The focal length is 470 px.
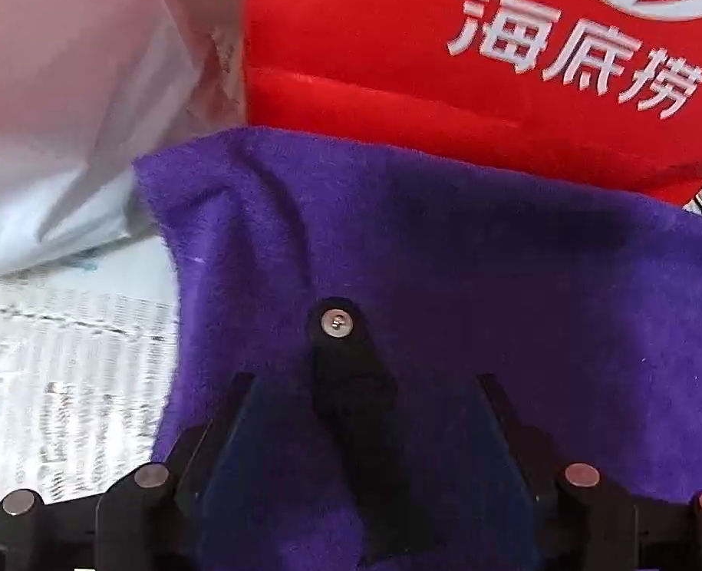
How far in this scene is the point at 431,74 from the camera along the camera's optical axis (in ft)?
0.472

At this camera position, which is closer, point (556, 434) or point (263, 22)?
point (263, 22)

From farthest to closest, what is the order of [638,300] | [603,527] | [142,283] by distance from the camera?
[638,300]
[142,283]
[603,527]

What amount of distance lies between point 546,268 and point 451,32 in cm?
10.7

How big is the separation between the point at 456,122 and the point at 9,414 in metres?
0.197

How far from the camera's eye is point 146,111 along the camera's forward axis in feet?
0.459

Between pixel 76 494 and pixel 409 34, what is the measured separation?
0.186 metres

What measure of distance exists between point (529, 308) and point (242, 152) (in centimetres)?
12.6

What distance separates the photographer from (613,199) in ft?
0.576

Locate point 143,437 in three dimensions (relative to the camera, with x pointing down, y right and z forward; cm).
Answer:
(5.2, -7.1, 14.4)

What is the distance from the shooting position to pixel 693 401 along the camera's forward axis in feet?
0.592

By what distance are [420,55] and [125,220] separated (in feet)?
0.375

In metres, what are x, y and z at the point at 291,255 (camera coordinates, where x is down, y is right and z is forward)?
(-0.010, -0.020, 0.159)

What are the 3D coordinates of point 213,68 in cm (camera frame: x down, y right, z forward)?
(-8.6, -5.6, 16.9)

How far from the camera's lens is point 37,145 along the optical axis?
106 mm

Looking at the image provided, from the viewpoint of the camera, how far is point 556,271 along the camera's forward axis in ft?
0.621

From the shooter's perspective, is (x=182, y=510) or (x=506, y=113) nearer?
(x=182, y=510)

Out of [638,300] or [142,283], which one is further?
[638,300]

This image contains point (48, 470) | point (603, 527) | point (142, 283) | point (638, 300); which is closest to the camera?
point (603, 527)

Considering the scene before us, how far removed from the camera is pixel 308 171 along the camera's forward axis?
0.155 m

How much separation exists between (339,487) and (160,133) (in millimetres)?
134

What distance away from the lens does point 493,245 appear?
7.16 inches

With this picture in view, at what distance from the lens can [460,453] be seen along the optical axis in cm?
15.6
